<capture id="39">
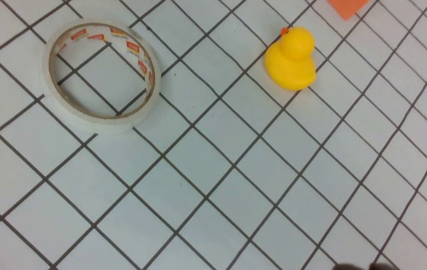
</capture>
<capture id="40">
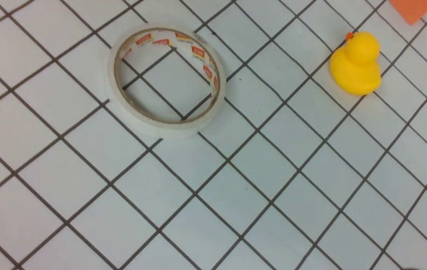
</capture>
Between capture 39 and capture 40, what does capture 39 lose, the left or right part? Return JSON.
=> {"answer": "left"}
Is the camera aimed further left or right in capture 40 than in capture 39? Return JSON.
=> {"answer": "left"}
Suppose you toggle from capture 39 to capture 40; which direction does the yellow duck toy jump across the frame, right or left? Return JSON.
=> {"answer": "right"}
